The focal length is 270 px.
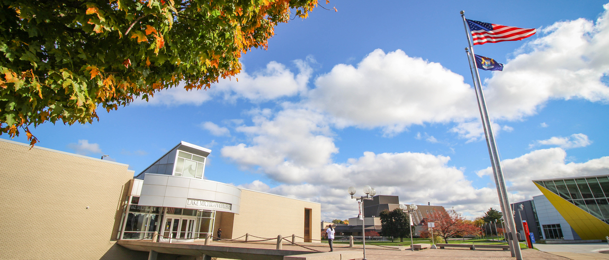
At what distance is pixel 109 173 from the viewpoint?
68.2 ft

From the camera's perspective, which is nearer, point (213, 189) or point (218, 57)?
point (218, 57)

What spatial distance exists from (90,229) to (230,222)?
12.5m

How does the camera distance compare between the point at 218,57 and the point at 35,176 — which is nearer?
the point at 218,57

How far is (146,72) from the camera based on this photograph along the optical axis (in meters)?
4.73

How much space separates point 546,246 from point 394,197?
5229cm

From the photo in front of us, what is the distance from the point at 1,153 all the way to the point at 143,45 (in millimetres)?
20733

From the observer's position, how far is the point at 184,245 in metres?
18.5

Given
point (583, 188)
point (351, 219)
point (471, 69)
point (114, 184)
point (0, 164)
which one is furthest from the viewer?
point (351, 219)

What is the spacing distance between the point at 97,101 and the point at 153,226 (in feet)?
72.6

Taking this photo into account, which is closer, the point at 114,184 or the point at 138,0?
the point at 138,0

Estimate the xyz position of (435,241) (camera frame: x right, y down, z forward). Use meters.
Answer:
(18.06, 15.29, 37.53)

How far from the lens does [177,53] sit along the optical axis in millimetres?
4492

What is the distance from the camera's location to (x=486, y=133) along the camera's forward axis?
1279 centimetres

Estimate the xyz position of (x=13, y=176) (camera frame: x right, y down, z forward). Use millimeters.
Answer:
(-18130, 2887, 16969)

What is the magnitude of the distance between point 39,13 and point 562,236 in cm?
5965

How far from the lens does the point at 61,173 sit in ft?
61.1

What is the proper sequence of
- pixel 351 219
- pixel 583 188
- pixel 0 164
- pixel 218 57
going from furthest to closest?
pixel 351 219 → pixel 583 188 → pixel 0 164 → pixel 218 57

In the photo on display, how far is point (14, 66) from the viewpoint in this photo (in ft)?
12.1

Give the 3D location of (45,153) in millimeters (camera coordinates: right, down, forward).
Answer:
(-17379, 1583, 18297)

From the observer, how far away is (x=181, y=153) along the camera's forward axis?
2508cm

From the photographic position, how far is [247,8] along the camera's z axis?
4.50m

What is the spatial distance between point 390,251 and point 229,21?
68.0 ft
